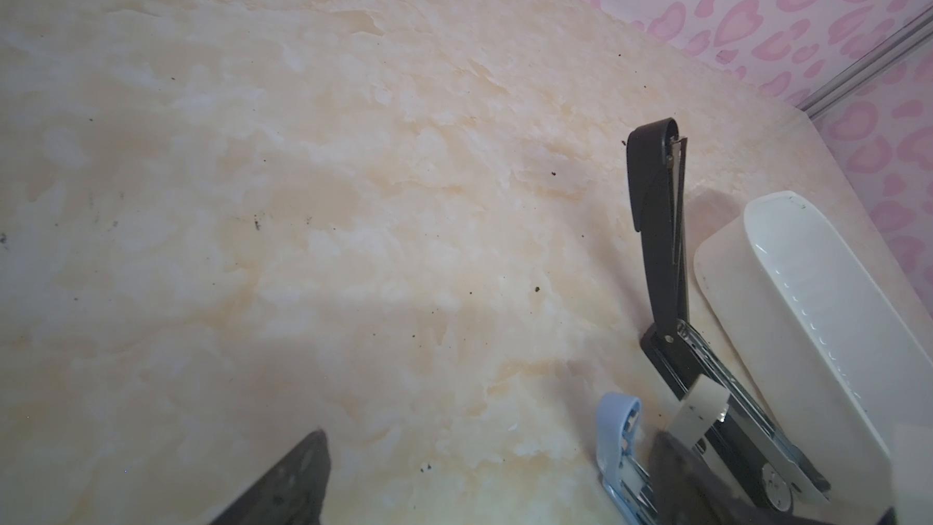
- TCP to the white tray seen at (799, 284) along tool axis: 257 millimetres
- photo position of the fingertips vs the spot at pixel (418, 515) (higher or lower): higher
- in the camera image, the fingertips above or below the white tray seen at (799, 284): below
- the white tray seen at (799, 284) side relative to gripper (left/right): right
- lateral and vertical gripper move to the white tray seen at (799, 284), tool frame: 343 millimetres to the right, then 111 millimetres down
